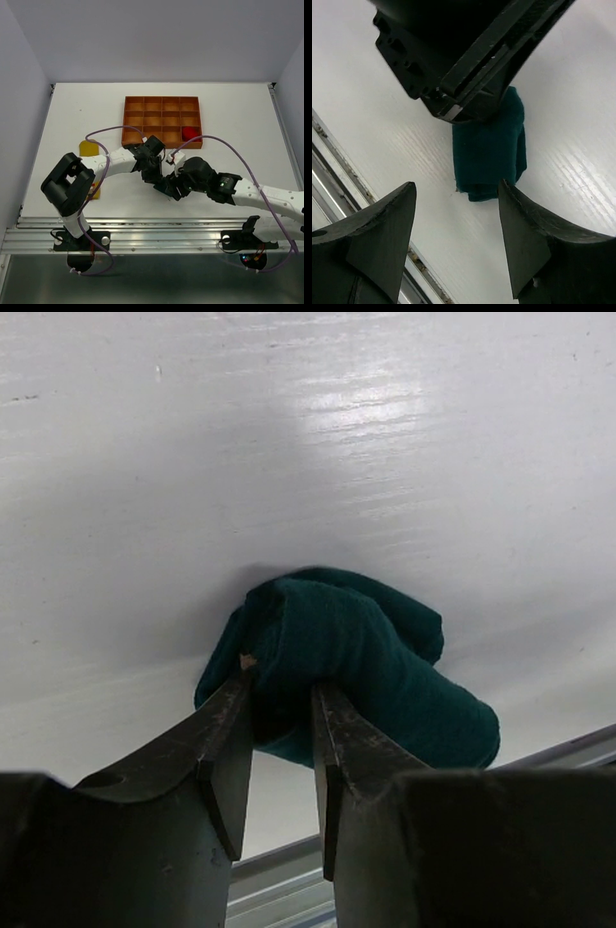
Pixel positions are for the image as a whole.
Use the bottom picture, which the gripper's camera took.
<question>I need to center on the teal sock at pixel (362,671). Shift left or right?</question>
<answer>Right</answer>
